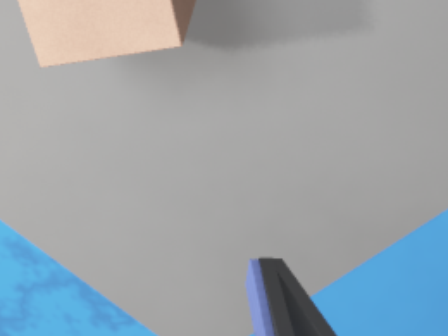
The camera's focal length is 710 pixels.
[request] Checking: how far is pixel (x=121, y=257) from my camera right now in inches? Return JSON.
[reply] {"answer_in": 12.1}
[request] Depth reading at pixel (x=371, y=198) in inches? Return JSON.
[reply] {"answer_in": 11.0}
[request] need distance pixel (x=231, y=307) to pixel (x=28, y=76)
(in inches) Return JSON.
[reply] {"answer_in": 5.3}
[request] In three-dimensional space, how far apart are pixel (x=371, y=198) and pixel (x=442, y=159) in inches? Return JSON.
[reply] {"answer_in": 1.2}
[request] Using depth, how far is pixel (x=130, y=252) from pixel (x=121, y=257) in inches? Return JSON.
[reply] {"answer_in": 0.2}
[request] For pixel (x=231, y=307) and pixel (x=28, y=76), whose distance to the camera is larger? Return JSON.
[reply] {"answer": "pixel (x=231, y=307)"}
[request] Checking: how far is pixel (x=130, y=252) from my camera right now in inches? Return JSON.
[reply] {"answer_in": 12.0}
